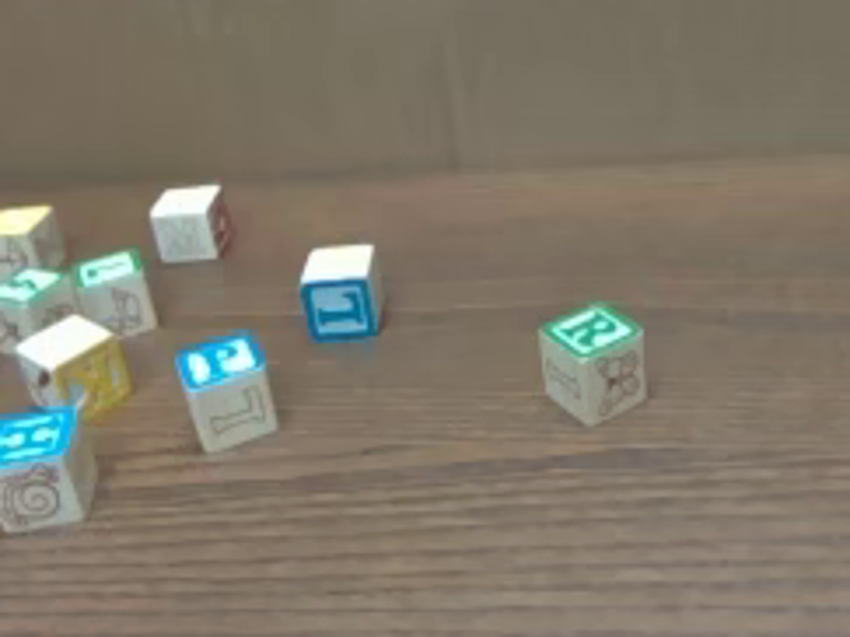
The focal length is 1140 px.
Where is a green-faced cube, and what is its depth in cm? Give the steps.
Position in the image: (592, 341)
Edge pixels: (577, 310), (613, 416)
Apparent size = √((613 − 577)² + (416 − 310)²) = 112 px
Real size ≈ 4.2 cm
Distance = focal length × real size ÷ apparent size = 1140 × 4.2 ÷ 112 = 42.8 cm
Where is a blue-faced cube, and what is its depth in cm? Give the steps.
Position in the image: (40, 467)
Edge pixels: (28, 411), (48, 525)
Apparent size = √((48 − 28)² + (525 − 411)²) = 116 px
Real size ≈ 4.1 cm
Distance = focal length × real size ÷ apparent size = 1140 × 4.1 ÷ 116 = 40.3 cm
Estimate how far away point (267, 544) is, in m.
0.39
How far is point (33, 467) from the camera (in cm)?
39.2
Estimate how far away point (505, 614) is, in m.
0.34
